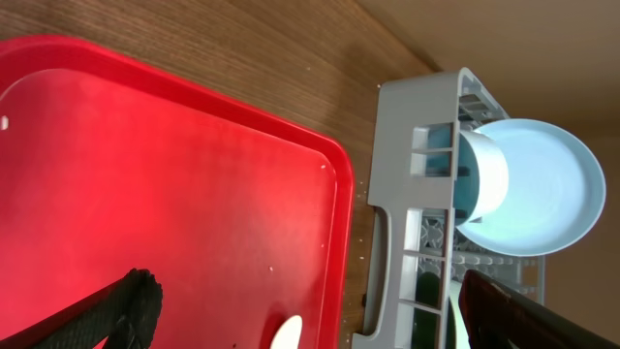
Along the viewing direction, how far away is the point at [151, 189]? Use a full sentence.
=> Seen from the camera, the point at [151, 189] lies at a depth of 21.4 centimetres.
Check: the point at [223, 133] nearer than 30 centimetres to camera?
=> yes
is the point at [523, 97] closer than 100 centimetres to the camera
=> yes
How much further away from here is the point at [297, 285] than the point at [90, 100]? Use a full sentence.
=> Along the optical axis, the point at [297, 285] lies beyond the point at [90, 100] by 11.3 centimetres.
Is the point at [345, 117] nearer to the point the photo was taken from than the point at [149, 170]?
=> no
